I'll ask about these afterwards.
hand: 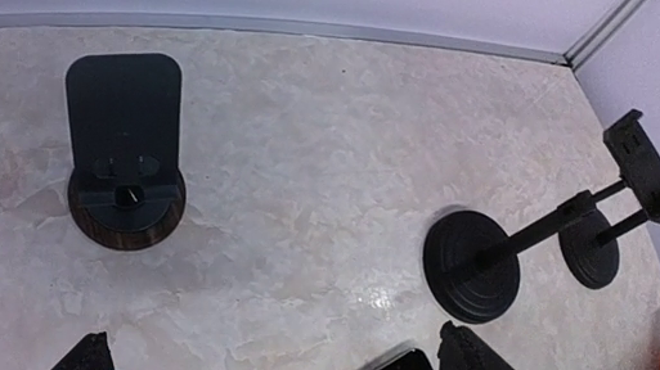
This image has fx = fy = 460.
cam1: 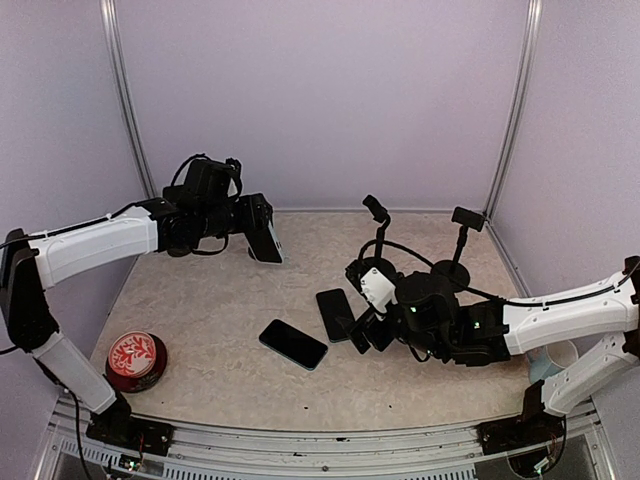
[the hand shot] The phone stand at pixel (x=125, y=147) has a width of 0.068m.
